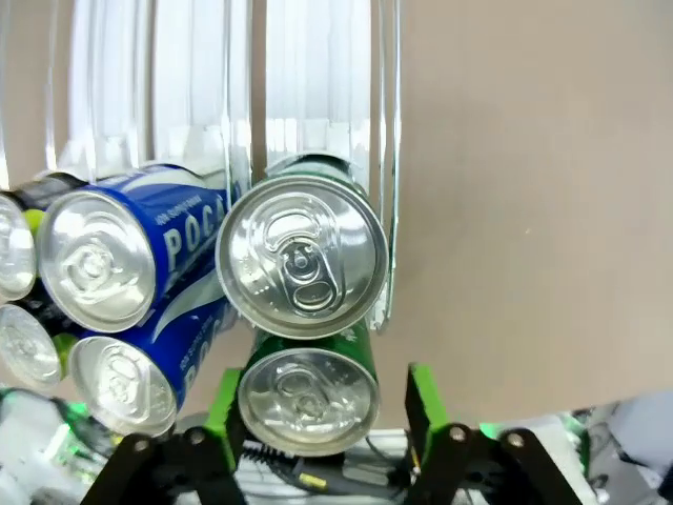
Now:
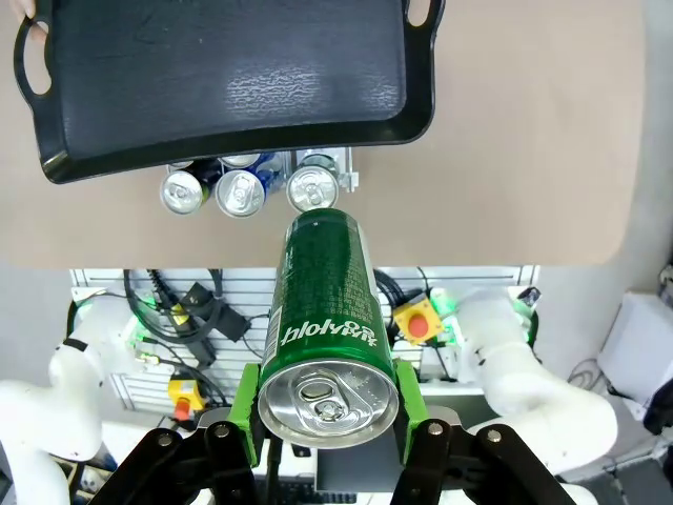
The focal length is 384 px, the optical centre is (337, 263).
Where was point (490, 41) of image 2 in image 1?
[619, 56]
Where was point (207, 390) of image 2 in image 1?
out of view
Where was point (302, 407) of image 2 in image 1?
moved
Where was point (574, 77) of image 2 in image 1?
out of view
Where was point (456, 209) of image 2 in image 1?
[544, 341]
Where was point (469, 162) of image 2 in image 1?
[576, 265]
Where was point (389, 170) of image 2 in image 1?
[445, 282]
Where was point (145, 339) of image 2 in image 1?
[78, 452]
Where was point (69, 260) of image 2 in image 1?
out of view
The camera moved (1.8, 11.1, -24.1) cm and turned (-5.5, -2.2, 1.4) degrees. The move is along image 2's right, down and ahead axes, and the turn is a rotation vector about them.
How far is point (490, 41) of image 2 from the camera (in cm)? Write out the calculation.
Same point in image 1: (619, 56)
Lens distortion: too large to triangulate
Depth ≈ 42.2 cm
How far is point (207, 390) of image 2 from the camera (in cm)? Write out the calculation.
Same point in image 1: out of view, so can't triangulate
Depth ≈ 86.0 cm
